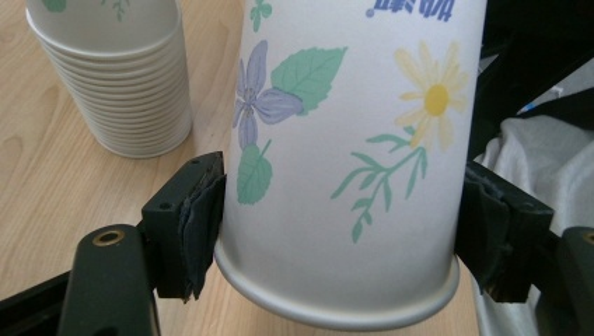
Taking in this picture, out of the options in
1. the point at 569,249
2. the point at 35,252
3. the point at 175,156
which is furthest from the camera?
the point at 175,156

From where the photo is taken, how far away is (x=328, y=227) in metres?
0.07

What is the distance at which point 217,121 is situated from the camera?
0.839ft

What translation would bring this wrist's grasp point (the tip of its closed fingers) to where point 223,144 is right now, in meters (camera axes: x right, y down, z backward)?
(-0.069, -0.026, -0.132)

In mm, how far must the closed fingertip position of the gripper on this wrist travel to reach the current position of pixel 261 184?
47

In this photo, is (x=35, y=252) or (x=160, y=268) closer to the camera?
(x=160, y=268)

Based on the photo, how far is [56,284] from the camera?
0.201ft

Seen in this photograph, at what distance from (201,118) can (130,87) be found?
8.7 centimetres

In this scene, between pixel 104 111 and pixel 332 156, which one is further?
pixel 104 111

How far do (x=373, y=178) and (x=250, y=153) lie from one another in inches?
1.12

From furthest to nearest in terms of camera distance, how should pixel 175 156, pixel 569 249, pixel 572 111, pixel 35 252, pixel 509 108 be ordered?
pixel 509 108 > pixel 572 111 > pixel 175 156 > pixel 35 252 > pixel 569 249

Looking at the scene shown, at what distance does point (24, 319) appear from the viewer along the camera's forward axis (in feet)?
0.19

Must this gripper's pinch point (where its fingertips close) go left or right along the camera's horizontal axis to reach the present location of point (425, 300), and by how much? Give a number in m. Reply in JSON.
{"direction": "right", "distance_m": 0.021}

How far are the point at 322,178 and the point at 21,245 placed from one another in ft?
0.69

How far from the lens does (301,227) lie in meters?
0.07

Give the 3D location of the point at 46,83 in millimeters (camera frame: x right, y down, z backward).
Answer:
(-198, -67, -239)

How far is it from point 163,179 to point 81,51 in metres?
0.10

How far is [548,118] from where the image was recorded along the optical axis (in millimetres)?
343

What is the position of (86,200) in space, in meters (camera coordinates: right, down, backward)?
(-0.140, 0.022, -0.201)

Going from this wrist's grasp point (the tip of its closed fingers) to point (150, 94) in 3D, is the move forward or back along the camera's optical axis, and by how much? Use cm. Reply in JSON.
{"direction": "forward", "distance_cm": 6.4}

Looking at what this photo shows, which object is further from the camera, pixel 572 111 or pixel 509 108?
pixel 509 108

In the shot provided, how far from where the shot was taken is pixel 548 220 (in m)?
0.07

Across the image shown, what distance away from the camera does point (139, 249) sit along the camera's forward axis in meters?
0.06

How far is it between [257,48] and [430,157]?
0.04 m

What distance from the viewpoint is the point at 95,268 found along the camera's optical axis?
0.186 ft

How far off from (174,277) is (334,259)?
38mm

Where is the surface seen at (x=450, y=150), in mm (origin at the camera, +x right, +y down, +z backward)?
(34, -4, -67)
